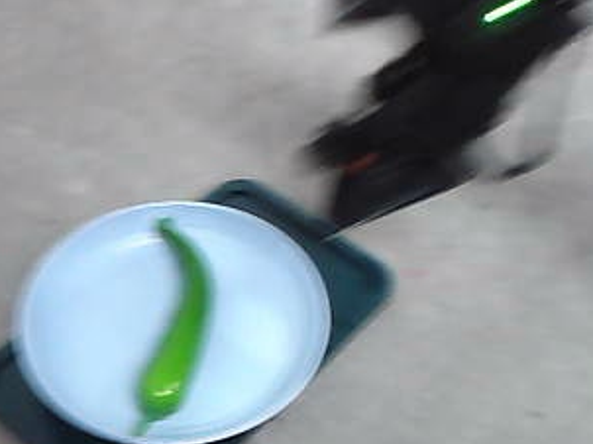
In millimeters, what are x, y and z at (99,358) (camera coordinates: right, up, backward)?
(-130, -90, -579)

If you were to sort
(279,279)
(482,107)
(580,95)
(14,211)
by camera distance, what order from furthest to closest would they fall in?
1. (580,95)
2. (14,211)
3. (279,279)
4. (482,107)

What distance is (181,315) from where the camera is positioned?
0.584m

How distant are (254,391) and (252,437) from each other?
0.031 meters

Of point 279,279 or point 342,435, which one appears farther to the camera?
point 279,279

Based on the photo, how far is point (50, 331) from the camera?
585mm

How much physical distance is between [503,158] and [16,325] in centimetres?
40.3

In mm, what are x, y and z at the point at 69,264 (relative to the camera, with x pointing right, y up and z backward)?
(-159, -29, -619)

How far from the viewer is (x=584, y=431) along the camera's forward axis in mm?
566

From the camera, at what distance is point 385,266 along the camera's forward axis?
2.110 ft

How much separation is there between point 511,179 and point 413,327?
0.173 meters

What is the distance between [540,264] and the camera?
26.05 inches

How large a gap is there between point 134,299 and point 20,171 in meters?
0.165

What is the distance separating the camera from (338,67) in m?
0.809

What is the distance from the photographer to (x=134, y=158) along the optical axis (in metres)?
0.719

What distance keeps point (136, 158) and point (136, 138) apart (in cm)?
2.2

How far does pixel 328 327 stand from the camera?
0.598 meters

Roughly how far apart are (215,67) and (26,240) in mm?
245

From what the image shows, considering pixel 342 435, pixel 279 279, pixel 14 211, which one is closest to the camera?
pixel 342 435

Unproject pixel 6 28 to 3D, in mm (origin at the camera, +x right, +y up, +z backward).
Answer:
(-264, 175, -826)

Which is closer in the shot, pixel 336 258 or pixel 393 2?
pixel 393 2

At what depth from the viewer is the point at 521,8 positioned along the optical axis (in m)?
0.403
